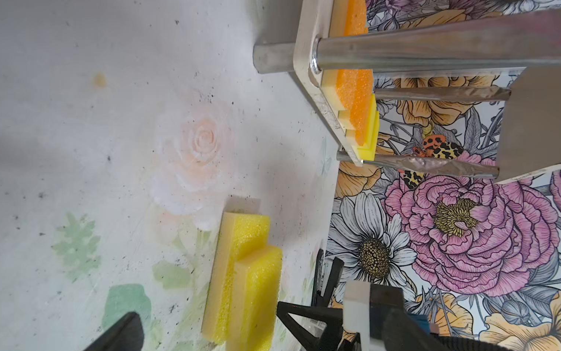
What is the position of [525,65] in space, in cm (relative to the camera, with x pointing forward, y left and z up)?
(17.8, -16.2, 6.8)

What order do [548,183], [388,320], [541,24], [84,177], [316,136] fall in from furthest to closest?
[548,183]
[316,136]
[541,24]
[84,177]
[388,320]

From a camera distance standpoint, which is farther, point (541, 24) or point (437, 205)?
point (437, 205)

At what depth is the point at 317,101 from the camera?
0.29m

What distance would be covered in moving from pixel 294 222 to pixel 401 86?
560 millimetres

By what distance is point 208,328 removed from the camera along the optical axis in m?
0.23

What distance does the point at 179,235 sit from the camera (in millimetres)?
192

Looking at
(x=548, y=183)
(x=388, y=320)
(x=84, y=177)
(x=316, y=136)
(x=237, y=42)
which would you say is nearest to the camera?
(x=388, y=320)

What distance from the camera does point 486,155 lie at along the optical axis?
66.3cm

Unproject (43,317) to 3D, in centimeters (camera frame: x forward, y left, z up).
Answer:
(11.5, 11.8, -6.6)

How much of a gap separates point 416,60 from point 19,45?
23.8 cm

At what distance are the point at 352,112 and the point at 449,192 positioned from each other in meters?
0.51

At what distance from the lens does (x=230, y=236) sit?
0.23m

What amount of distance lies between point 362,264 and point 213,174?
2.157ft

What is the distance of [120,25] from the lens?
135 millimetres

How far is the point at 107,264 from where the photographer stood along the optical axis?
0.464 feet

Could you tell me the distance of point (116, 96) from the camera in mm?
137

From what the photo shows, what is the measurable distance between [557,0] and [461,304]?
624mm

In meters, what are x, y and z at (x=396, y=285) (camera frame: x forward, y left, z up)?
(0.709, -0.323, -0.290)

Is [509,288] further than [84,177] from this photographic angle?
Yes

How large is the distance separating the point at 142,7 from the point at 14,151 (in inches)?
3.93

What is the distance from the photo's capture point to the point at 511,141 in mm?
516

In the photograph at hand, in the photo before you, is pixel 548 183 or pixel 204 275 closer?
pixel 204 275
